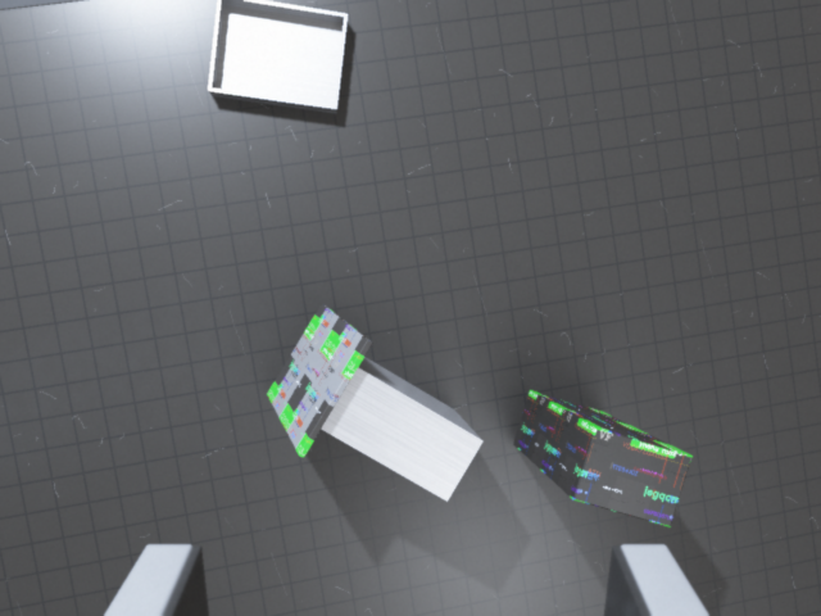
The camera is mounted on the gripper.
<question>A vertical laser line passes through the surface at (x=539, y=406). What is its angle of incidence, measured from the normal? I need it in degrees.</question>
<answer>90 deg.</answer>
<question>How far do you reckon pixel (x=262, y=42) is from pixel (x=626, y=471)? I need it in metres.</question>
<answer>0.41 meters.</answer>
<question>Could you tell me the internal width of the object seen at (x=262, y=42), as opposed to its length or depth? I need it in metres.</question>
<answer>0.07 meters.</answer>
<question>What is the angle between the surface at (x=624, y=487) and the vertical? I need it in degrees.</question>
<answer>90 deg.</answer>
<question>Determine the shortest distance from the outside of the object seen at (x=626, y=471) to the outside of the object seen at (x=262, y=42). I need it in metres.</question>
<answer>0.27 meters.</answer>
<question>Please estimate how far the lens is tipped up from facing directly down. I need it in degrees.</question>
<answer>7 deg.</answer>
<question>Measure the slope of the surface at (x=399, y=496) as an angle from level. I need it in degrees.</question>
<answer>0 deg.</answer>
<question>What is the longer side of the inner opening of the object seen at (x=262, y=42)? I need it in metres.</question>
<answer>0.09 meters.</answer>
